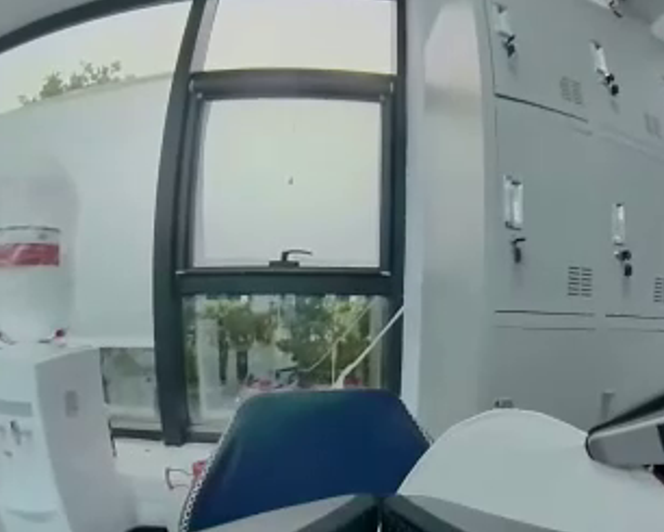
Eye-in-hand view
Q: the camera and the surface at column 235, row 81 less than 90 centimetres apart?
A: No
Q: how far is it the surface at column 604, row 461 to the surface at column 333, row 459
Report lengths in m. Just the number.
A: 0.417
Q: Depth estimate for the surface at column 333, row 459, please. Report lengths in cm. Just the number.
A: 48.3
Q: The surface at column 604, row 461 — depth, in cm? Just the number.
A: 16.8
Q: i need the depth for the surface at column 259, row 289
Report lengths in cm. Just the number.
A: 134.0
